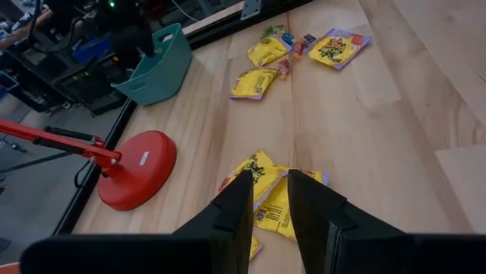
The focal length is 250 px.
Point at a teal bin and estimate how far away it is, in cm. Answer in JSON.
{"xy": [153, 86], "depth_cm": 52.0}
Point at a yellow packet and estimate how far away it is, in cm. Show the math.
Pixel: (270, 49)
Endpoints: (250, 59), (283, 41)
Span in pixels = √((283 − 250)² + (59 − 41)²) = 38 px
Real span ≈ 7.2 cm
Distance = focal length × real span ÷ span in pixels = 250 × 7.2 ÷ 38 = 47.4 cm
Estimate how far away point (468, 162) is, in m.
0.224
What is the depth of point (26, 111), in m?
3.790
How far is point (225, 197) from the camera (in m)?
0.078
